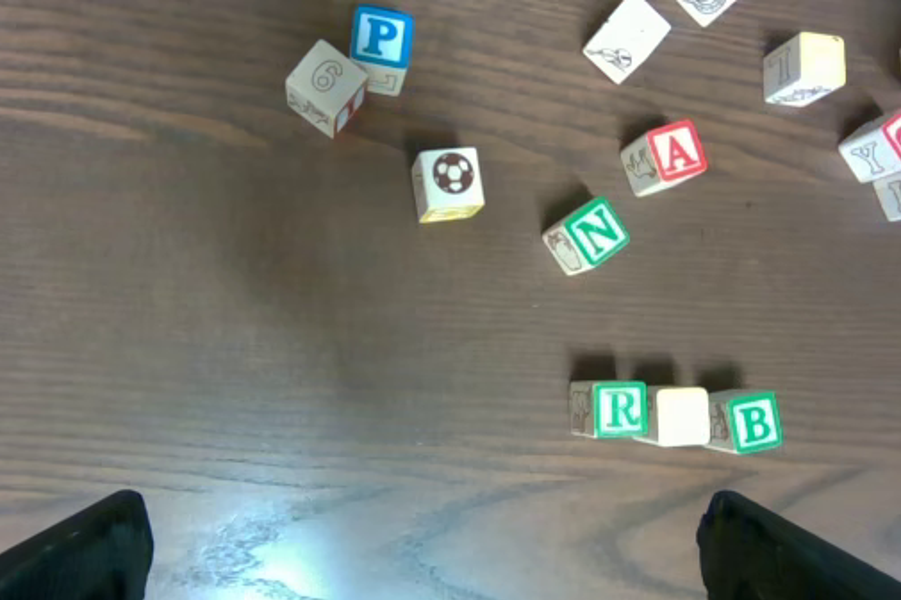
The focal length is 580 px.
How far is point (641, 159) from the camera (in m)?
0.327
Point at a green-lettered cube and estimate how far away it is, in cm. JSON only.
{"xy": [607, 402], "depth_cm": 30.0}
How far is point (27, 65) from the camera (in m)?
0.293
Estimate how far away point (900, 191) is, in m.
0.362
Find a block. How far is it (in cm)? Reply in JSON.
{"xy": [805, 65], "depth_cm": 33.4}
